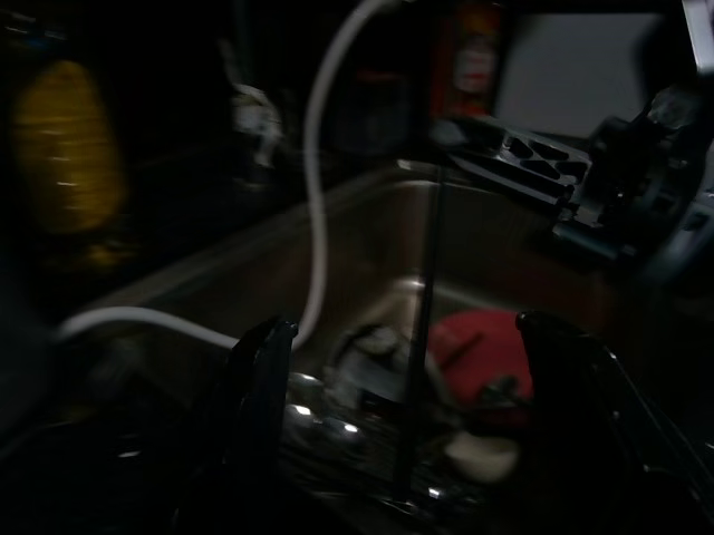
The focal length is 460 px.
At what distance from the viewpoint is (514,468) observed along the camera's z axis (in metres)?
0.43

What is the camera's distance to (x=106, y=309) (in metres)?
0.33

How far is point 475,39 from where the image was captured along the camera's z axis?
2.048ft

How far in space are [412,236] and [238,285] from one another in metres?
0.30

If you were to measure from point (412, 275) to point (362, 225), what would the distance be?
0.13 meters

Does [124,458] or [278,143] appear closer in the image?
[124,458]

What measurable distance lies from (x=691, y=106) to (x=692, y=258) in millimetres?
53

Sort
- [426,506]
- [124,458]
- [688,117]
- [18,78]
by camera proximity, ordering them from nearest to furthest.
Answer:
[688,117] → [124,458] → [18,78] → [426,506]

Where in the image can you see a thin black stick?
(421,336)

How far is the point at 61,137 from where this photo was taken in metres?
0.35

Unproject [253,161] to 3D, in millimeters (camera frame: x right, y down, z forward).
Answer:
(-114, -113, 488)

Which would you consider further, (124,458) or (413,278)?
(413,278)

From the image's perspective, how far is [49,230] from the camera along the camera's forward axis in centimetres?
35.8

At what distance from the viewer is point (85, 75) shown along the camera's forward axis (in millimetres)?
347

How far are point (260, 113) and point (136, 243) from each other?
0.18 metres

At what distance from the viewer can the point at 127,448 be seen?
225 millimetres

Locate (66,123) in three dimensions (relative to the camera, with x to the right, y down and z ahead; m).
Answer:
(-0.227, -0.110, 0.347)

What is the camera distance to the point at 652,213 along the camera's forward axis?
15.5 centimetres
